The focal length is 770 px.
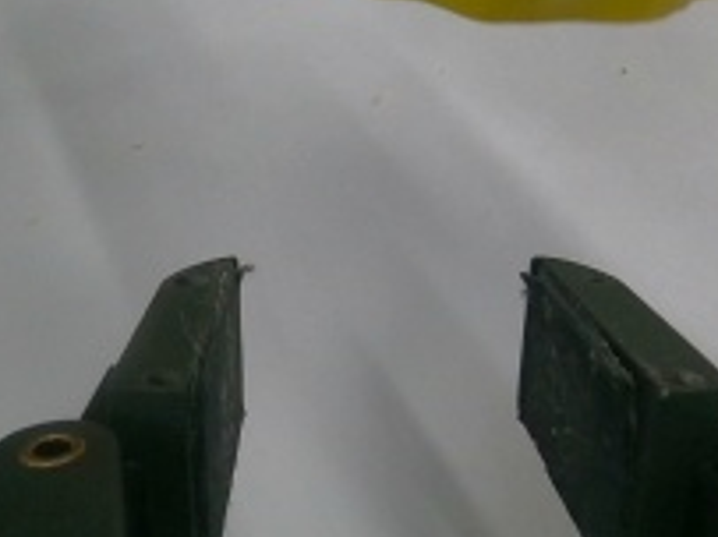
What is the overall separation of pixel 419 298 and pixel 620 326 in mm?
89

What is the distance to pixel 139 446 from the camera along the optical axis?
0.071m

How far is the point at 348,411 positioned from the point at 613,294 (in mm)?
79

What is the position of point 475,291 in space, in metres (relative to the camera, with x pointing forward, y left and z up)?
(0.172, -0.026, -0.005)

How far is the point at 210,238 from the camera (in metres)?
0.192

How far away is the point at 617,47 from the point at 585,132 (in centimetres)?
3.2

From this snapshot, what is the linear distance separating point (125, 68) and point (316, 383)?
0.129 metres

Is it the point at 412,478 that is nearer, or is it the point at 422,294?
the point at 412,478

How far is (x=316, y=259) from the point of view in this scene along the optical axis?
0.183 meters

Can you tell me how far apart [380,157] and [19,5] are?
0.154 meters

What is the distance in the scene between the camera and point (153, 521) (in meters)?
0.072

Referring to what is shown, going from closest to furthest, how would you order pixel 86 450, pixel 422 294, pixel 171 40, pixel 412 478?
pixel 86 450, pixel 412 478, pixel 422 294, pixel 171 40

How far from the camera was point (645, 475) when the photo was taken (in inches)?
2.94

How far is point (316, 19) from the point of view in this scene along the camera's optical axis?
0.770 feet

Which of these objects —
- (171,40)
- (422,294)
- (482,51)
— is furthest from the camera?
(171,40)

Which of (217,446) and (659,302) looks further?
(659,302)

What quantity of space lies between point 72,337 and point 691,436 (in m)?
0.147

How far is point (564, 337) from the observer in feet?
0.301

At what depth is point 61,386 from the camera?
0.174 m

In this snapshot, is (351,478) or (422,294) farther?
(422,294)

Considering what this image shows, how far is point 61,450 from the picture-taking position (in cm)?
6.8

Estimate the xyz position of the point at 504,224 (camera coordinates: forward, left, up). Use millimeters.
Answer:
(181, -34, 10)

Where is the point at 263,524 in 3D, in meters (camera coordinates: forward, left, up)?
(0.149, 0.019, -0.050)
